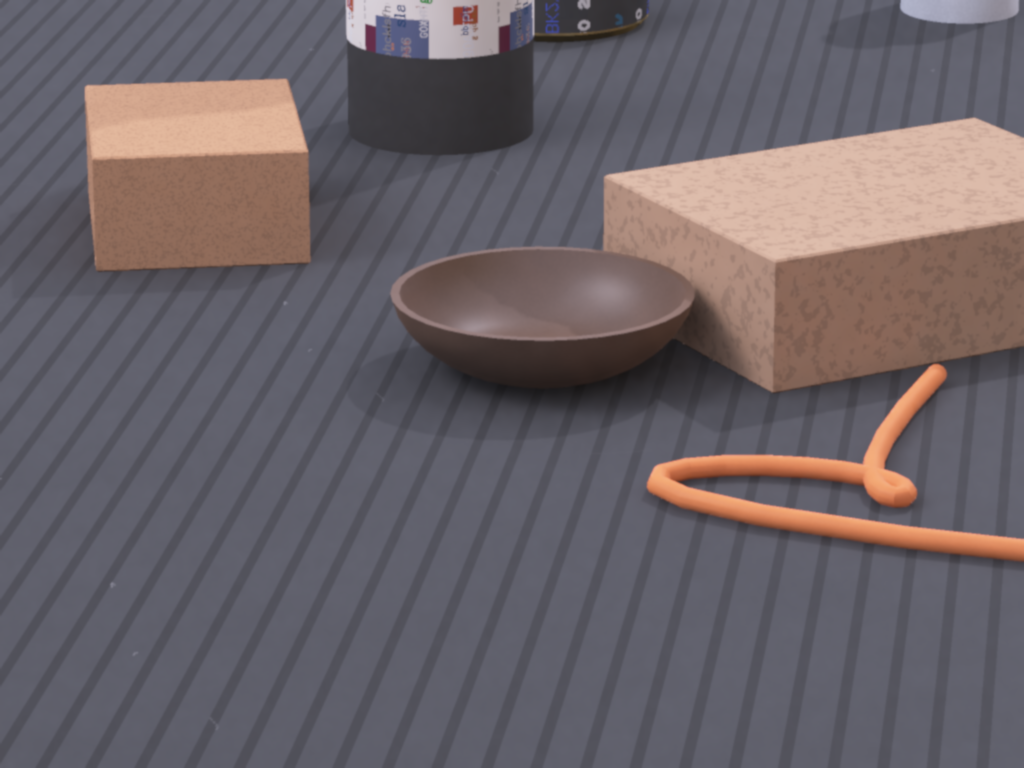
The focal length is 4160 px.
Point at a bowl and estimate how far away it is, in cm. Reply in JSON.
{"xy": [544, 309], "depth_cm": 145.6}
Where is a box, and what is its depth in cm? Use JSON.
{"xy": [839, 250], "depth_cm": 139.3}
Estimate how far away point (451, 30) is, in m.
1.654
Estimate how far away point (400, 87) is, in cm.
166.5
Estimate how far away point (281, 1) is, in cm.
191.3
